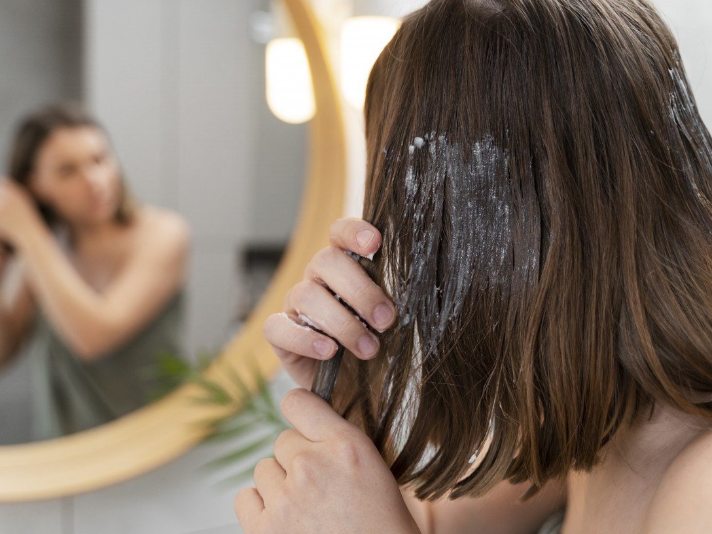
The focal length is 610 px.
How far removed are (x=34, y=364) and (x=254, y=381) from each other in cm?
29

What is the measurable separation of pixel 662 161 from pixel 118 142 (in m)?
0.62

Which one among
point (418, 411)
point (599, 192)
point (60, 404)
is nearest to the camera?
point (599, 192)

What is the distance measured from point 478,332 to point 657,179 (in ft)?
0.47

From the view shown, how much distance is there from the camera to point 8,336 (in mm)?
702

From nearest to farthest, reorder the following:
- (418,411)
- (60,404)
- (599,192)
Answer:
(599,192) → (418,411) → (60,404)

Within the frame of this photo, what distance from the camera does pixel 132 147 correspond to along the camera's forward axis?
0.76m

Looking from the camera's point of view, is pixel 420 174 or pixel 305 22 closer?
pixel 420 174

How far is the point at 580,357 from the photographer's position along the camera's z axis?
381mm

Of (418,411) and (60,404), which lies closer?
(418,411)

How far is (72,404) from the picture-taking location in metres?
0.77

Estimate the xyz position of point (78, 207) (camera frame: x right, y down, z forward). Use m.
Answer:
(-0.34, -0.07, 0.74)

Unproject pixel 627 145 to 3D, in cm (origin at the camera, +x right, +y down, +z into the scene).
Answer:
(16, -7, 37)

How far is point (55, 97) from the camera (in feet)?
2.30

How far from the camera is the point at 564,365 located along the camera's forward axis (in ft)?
1.24

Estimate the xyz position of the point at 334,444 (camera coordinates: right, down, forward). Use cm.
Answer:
(-1, 12, 40)

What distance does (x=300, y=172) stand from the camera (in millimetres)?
915

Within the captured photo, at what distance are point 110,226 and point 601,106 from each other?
613mm

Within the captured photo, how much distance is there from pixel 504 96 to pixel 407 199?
9 centimetres

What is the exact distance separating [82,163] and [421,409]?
0.55 metres

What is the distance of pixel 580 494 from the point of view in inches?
19.7

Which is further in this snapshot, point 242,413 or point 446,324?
point 242,413

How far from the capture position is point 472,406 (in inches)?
16.6
